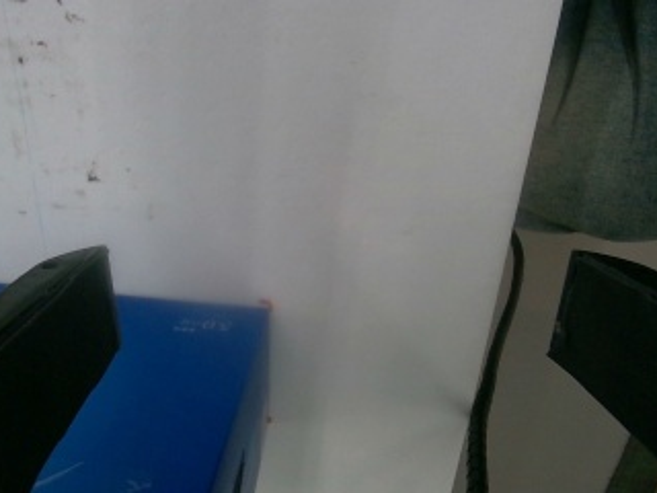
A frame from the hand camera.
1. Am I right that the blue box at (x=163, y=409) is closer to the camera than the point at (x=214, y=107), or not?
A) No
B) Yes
B
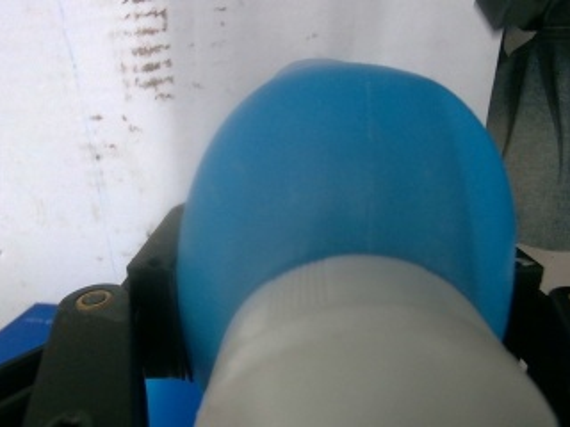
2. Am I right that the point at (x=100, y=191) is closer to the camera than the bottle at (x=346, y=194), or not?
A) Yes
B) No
B
